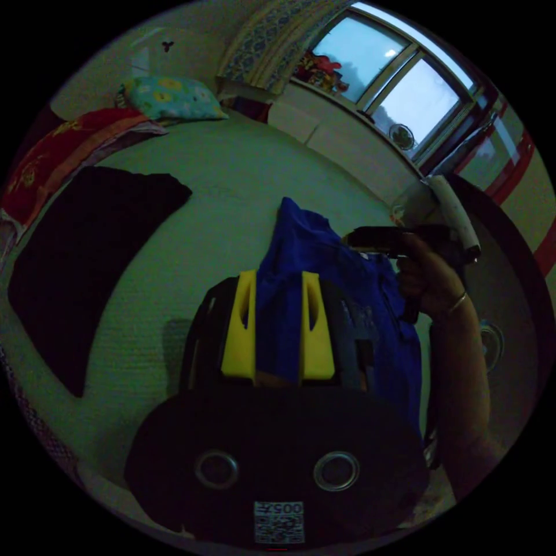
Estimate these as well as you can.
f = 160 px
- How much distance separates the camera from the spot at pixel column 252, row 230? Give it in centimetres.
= 39.3
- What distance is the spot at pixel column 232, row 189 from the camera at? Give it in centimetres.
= 44.0
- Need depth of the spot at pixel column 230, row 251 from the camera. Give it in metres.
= 0.336
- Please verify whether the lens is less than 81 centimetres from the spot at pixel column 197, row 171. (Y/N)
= Y
